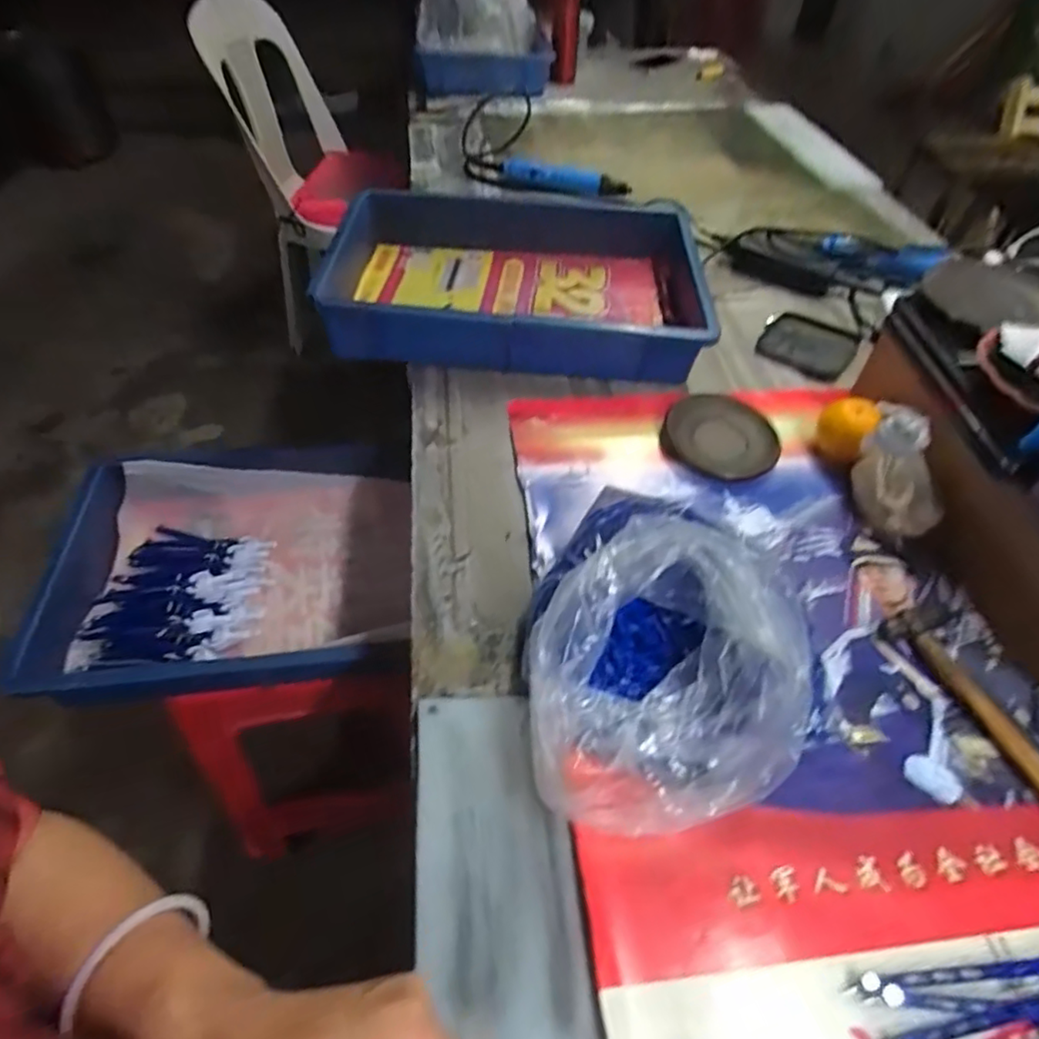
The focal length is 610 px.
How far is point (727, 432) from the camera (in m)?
0.60
